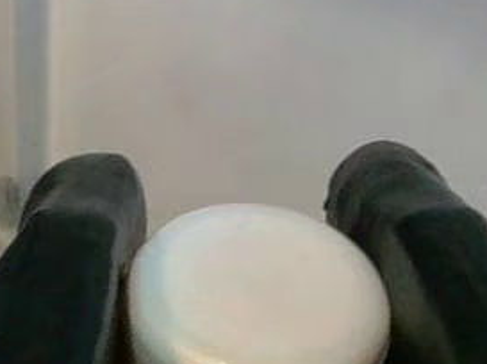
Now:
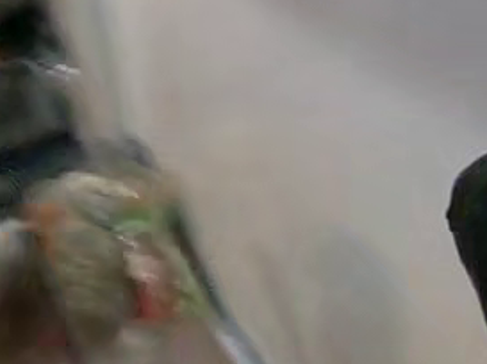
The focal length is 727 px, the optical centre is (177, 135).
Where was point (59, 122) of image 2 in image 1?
out of view
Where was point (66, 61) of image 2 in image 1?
out of view
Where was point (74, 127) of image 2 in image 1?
out of view
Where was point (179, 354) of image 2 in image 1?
out of view
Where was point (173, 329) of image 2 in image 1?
out of view
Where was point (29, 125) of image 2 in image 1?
out of view
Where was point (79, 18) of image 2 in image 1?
out of view
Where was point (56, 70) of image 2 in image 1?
out of view
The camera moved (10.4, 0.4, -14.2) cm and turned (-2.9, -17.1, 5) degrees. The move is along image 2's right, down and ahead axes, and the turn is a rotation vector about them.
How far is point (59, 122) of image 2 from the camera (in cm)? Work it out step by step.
In image 1: out of view, so can't triangulate
Estimated depth ≈ 86.3 cm
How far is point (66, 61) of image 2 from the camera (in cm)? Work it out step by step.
In image 1: out of view, so can't triangulate
Estimated depth ≈ 76.4 cm
